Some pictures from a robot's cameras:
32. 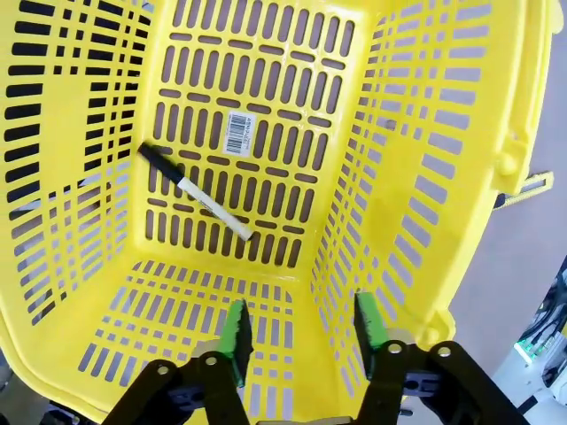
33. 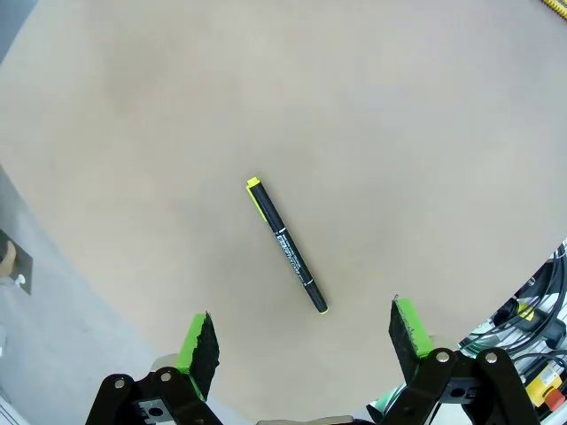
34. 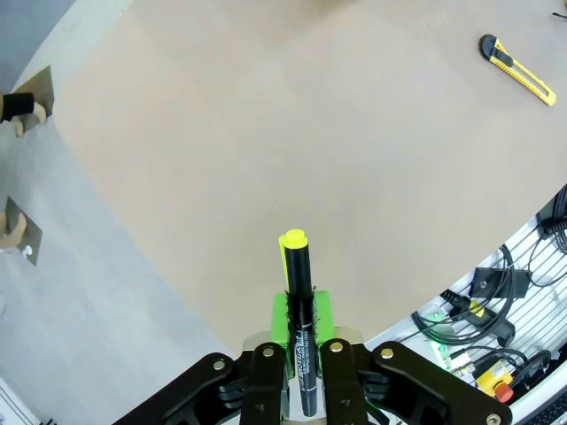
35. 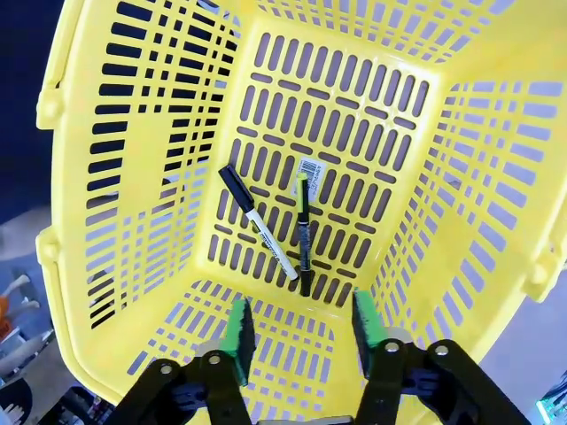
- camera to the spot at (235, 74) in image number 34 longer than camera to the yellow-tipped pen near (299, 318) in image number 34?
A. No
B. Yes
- B
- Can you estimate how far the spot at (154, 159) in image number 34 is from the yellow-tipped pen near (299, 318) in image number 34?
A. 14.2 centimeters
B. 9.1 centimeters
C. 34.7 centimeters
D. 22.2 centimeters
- C
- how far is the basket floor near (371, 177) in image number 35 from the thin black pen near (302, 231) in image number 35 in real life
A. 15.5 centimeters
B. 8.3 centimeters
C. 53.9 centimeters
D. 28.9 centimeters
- B
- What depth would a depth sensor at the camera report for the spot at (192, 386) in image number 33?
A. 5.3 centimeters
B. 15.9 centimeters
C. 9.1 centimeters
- C
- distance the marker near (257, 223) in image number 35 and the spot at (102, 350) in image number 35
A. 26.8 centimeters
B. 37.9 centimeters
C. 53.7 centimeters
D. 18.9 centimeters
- D
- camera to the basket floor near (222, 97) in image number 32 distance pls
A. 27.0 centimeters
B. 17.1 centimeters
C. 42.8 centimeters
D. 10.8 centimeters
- A
